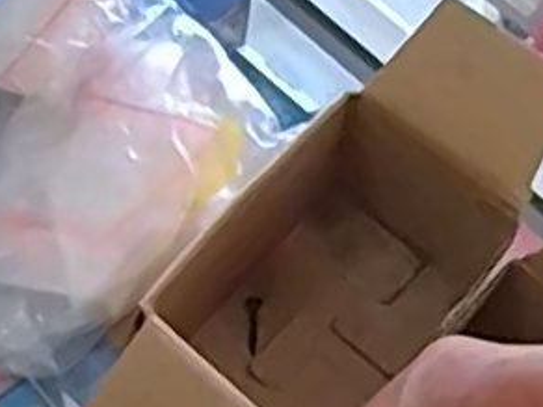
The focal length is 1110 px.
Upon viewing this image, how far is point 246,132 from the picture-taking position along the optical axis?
1.460 feet

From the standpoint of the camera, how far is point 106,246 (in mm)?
442

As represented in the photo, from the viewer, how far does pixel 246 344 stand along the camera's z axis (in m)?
0.46

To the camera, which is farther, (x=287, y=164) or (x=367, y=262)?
(x=367, y=262)

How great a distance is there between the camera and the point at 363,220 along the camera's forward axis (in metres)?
0.48

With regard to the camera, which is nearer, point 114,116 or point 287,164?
point 287,164

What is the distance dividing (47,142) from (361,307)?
14.7 cm

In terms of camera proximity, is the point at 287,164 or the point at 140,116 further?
the point at 140,116

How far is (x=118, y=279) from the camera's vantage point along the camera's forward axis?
1.432ft

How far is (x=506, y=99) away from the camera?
0.41 m

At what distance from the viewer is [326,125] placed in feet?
1.38

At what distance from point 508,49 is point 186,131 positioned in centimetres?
13.3

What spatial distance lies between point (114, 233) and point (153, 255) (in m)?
0.02

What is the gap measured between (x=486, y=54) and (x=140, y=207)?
0.482 ft

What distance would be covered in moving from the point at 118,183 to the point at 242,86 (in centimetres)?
6.5

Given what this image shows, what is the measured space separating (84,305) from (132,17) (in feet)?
0.42

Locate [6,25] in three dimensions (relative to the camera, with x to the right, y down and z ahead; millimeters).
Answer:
(-109, -73, 450)

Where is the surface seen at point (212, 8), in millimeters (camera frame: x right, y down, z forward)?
(-33, -109, 615)

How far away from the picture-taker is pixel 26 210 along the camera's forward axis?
45.4cm

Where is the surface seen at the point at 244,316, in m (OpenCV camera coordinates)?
(-0.011, 0.047, 0.463)

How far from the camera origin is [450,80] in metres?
0.41
